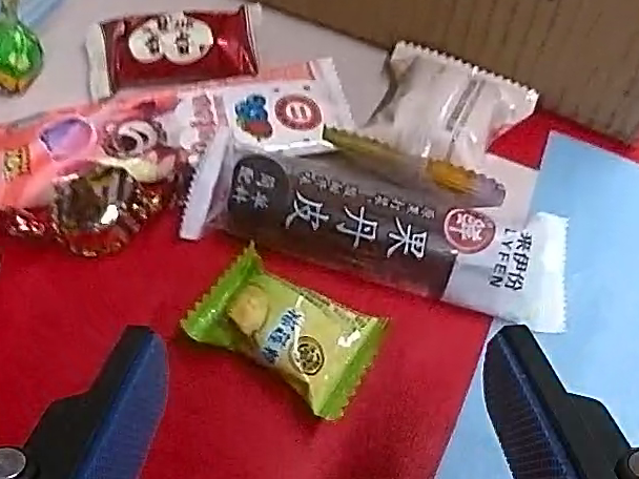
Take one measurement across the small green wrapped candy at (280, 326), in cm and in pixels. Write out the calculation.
Real size ≈ 4.2 cm
Edge pixels: (213, 286), (363, 376)
Apparent size = sqrt((363 - 213)^2 + (376 - 286)^2) = 175 px
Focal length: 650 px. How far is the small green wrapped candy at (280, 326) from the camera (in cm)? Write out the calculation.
Depth = focal length * real size / apparent size = 650 * 4.2 / 175 = 15.6 cm
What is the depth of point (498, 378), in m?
0.111
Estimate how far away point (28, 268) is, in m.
0.168
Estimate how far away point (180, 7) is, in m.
0.239
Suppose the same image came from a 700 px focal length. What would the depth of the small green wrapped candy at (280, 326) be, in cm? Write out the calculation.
Depth = focal length * real size / apparent size = 700 * 4.2 / 175 = 16.8 cm
